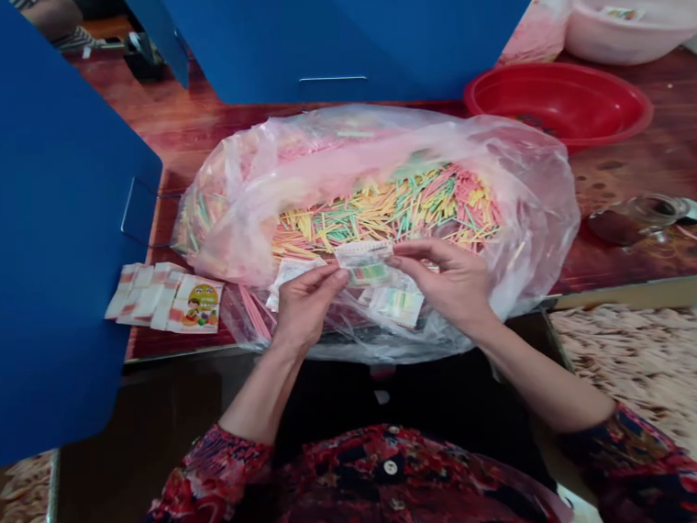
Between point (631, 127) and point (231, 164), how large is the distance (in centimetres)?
70.1

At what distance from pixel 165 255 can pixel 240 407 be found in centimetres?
35.4

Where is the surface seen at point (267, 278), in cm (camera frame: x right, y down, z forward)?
(-12.1, 3.4, 41.9)

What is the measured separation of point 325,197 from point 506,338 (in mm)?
347

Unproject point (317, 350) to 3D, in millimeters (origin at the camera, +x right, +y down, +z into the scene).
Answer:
(-47, 170, 423)

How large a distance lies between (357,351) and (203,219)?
339 mm

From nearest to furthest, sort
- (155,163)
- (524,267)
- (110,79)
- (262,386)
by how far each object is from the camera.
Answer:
(262,386), (524,267), (155,163), (110,79)

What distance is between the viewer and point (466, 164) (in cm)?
48.1

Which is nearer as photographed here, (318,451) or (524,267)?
(318,451)

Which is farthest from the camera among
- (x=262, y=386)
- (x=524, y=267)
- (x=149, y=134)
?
(x=149, y=134)

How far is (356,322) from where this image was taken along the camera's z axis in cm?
40.6

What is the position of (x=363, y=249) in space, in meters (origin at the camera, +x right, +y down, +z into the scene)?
(0.014, -0.017, 0.296)

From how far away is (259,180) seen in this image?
0.370 metres

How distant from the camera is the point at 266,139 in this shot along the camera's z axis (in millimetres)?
455

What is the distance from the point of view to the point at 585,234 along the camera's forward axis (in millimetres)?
505

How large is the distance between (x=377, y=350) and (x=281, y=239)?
0.262 m

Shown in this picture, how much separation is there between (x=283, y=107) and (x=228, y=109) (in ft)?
0.427

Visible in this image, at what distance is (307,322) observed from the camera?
0.999 ft

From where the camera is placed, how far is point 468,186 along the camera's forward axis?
502 millimetres

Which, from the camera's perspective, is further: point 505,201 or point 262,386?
point 505,201

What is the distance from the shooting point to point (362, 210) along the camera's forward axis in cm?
50.0

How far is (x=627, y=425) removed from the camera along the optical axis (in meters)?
0.263

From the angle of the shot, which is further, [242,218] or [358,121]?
[358,121]
